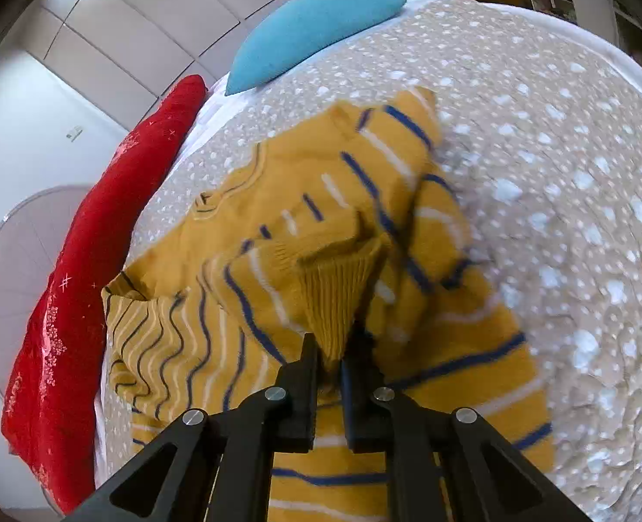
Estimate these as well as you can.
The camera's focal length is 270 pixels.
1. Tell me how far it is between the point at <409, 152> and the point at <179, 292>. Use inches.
Roughly 9.8 inches.
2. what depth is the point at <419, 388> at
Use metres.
The camera is 0.105 metres from the point at <419, 388>.
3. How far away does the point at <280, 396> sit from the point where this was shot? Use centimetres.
The point at <280, 396> sits about 7.5 centimetres away.
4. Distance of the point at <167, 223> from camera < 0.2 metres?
Nope.
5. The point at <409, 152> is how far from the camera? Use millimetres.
It's 123 millimetres away.
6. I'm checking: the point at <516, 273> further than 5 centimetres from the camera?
Yep.
